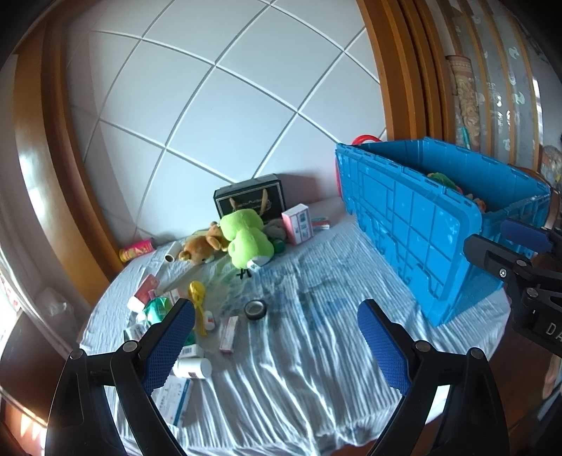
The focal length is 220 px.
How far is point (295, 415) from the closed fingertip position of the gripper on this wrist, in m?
0.32

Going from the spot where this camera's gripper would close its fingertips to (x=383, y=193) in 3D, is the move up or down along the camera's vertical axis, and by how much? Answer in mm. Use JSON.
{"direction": "up", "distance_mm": 133}

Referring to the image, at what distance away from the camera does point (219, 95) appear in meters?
0.74

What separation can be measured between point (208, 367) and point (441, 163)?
0.94 m

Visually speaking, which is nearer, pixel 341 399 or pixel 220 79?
pixel 341 399

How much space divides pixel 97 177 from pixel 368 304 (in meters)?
1.19

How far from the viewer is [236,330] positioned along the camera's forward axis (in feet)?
1.59

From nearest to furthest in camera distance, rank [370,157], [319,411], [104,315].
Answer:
[319,411], [370,157], [104,315]

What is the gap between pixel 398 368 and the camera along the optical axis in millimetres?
62

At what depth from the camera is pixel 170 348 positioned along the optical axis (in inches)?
3.15

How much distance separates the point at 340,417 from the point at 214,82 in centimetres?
112.0

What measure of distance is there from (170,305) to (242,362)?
0.23 m

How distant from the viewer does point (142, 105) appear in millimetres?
673

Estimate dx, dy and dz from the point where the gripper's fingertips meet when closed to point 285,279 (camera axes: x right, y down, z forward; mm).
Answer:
(24, 79, 483)

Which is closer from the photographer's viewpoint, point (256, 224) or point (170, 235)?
point (256, 224)

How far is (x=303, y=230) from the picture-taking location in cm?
73.6

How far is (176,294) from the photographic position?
1.853ft

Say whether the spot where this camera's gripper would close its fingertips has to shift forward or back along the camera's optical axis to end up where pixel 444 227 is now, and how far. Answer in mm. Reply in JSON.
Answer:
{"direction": "forward", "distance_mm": 111}

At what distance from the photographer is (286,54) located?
68.4 centimetres

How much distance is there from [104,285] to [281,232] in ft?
3.26

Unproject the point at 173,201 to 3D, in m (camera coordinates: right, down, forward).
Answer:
(-0.484, -0.179, 0.922)

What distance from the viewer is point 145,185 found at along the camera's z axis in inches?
33.61

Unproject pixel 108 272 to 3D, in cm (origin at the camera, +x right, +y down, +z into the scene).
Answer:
(-88.7, 17.0, 87.9)

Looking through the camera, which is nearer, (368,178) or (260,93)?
(368,178)

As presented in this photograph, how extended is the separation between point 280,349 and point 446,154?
0.80 m

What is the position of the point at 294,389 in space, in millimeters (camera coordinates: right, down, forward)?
(32, 280, 334)

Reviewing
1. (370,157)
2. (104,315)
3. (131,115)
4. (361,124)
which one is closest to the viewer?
(370,157)
